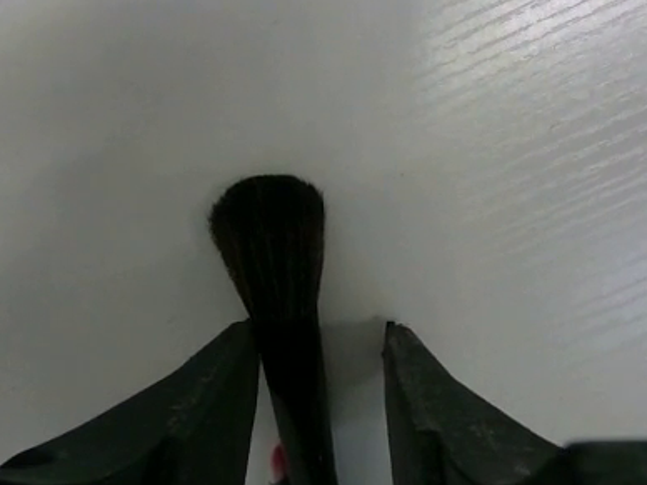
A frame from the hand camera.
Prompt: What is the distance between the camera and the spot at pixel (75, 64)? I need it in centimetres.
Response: 13.7 cm.

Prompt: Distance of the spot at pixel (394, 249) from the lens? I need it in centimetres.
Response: 14.4 cm.

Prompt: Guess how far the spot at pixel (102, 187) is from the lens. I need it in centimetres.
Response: 14.5 cm.

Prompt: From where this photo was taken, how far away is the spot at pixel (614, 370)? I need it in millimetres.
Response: 149 mm.

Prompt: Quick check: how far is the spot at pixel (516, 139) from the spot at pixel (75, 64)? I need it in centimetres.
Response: 9.3 cm.

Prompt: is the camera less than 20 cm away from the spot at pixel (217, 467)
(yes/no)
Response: Yes.

